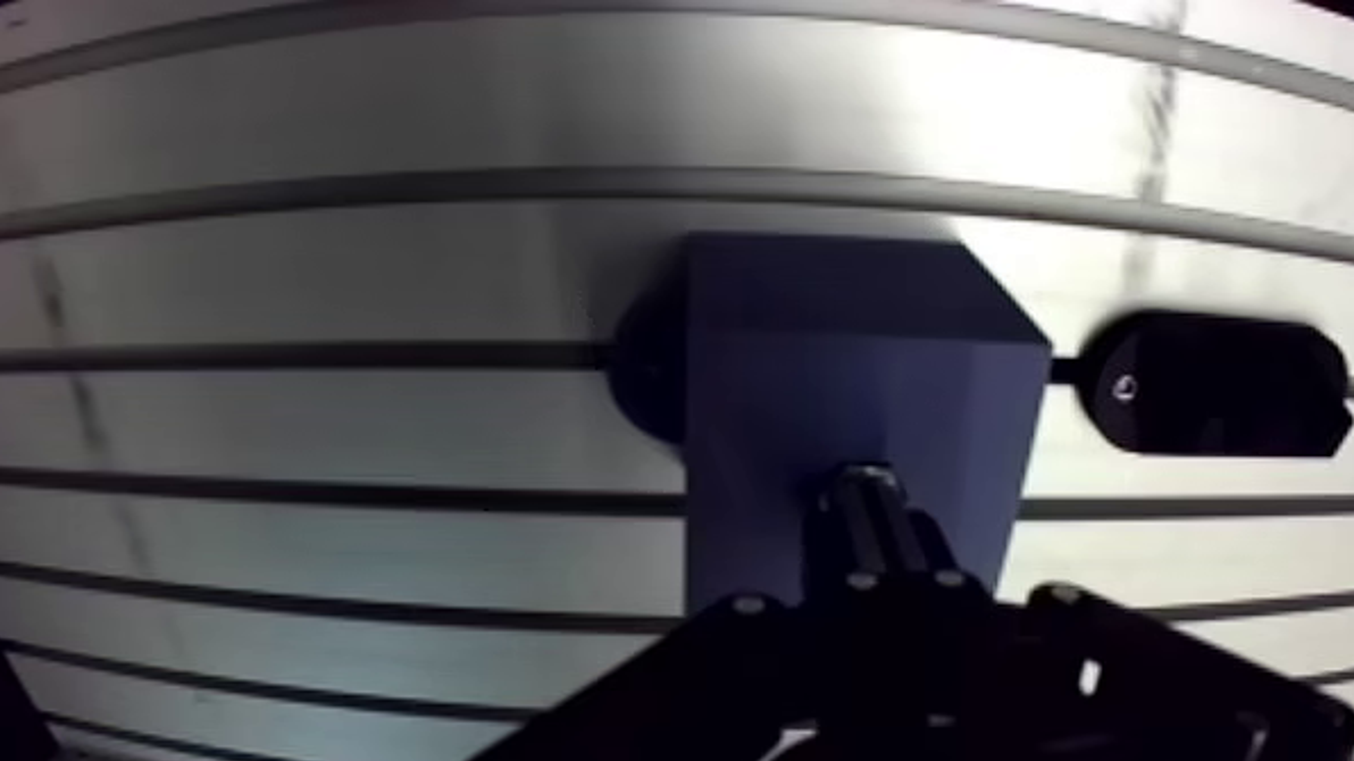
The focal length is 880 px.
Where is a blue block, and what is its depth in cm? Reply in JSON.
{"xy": [866, 357], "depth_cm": 16.8}
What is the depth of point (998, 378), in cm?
17.0
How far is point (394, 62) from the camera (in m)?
0.201
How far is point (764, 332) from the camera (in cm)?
16.6
